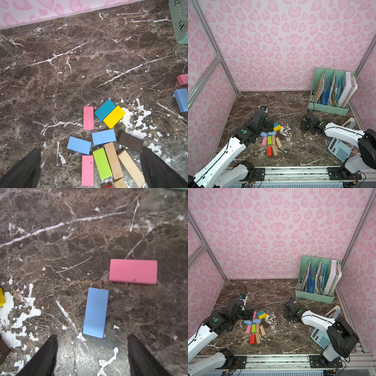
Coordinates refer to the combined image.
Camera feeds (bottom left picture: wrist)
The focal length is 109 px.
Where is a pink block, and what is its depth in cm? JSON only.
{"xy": [133, 271], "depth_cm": 14.7}
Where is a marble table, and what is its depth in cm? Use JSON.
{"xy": [38, 245], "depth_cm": 20.2}
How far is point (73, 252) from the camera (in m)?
0.185
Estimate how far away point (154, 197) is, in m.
0.168
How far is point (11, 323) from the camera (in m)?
0.194
